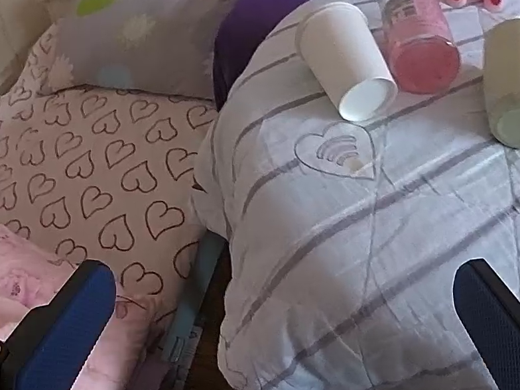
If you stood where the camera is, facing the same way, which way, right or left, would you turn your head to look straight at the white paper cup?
Right.
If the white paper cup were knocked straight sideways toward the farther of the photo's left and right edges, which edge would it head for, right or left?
Left.
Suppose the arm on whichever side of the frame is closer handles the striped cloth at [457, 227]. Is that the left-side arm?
No.
